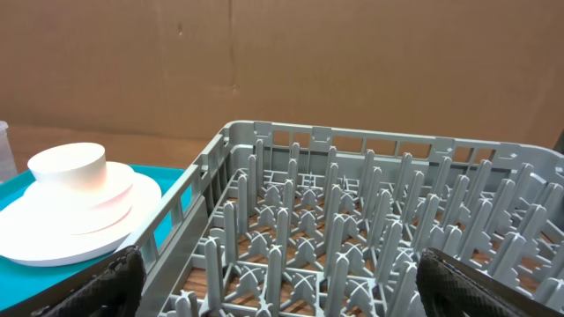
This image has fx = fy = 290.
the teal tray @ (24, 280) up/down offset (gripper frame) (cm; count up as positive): -16.5
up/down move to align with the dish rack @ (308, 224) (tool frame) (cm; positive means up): -15.7
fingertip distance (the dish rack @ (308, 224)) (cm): 27.6
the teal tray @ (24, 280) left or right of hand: left
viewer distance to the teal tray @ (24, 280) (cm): 29.1
